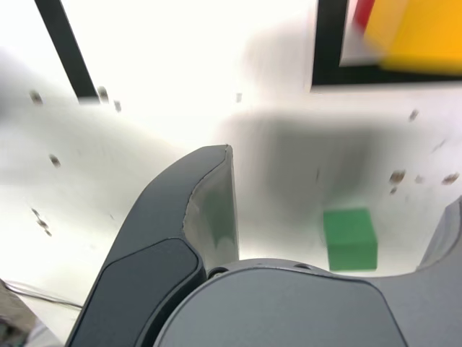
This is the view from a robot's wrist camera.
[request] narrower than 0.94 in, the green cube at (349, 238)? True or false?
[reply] false
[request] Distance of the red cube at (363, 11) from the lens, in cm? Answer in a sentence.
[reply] In this image, the depth of the red cube at (363, 11) is roughly 16.8 cm.
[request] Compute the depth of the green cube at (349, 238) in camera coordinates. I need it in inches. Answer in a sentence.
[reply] The distance between the lens and the green cube at (349, 238) is 9.5 in.
